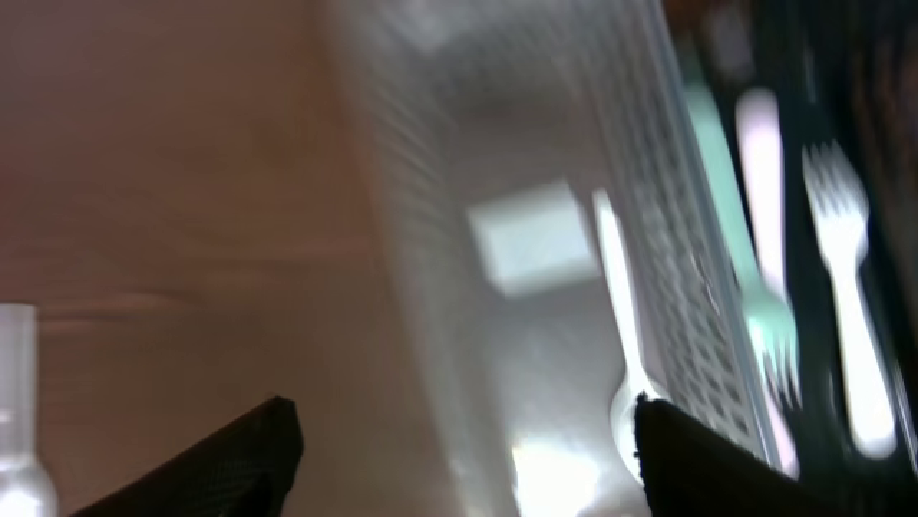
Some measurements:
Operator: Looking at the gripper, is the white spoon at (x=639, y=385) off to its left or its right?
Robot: Right.
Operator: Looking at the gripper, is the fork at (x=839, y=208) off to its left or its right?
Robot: Right.
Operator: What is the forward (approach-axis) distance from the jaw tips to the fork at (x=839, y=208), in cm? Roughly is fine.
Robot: 16 cm.
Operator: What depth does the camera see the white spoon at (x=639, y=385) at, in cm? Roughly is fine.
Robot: 27 cm.
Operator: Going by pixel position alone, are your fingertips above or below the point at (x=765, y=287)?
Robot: Below.
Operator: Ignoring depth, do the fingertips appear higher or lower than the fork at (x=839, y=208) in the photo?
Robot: Lower.
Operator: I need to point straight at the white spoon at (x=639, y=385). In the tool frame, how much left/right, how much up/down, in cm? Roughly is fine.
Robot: Right by 10 cm / down by 11 cm.
